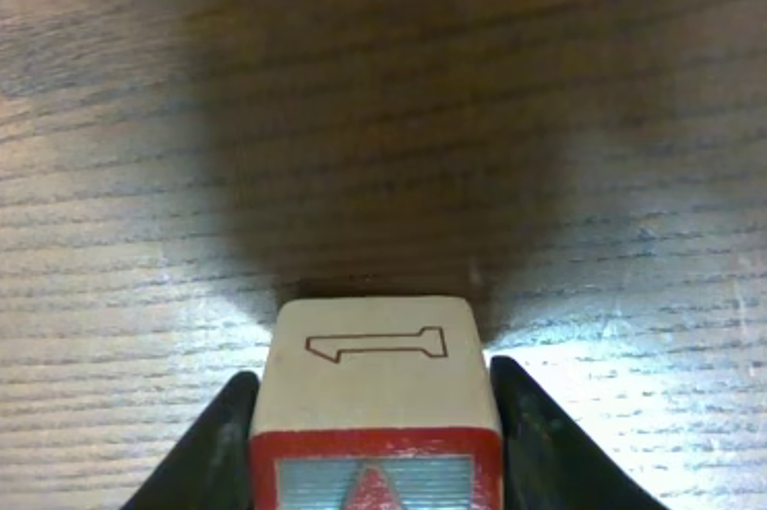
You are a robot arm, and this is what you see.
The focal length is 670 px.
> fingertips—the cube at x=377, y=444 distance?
Roughly 1.8 centimeters.
